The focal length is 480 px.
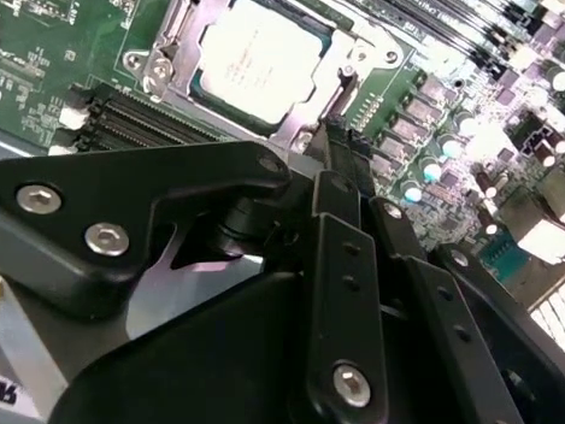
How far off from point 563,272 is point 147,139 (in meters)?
0.20

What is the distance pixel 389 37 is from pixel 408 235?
0.351ft

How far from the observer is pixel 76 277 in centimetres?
6.8

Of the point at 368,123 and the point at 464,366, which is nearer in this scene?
the point at 464,366

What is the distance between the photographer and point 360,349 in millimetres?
70

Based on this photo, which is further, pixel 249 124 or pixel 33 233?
pixel 249 124

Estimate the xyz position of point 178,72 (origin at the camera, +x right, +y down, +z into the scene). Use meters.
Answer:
(-0.043, -0.058, 0.198)

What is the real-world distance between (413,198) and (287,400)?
17.3 cm

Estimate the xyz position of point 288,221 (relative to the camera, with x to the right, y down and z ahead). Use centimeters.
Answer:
(0.1, 0.2, 11.1)

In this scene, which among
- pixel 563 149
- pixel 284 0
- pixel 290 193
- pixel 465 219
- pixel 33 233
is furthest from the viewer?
pixel 465 219

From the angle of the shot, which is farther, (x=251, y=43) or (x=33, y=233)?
(x=251, y=43)

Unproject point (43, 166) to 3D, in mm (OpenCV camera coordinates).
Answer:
(-39, -7, 79)

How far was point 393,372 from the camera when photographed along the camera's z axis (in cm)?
7.9

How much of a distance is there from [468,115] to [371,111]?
42 mm

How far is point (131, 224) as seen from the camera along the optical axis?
78mm

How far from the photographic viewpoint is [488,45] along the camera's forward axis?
18.5 cm

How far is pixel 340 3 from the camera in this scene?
18.3 cm

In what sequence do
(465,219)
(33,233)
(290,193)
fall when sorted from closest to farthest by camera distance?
(33,233) < (290,193) < (465,219)

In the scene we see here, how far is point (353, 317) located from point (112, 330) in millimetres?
37

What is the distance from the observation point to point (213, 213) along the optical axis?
0.349 feet

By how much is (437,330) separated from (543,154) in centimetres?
15.8

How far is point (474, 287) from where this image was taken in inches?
4.23

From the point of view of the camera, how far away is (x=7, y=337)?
0.07 metres
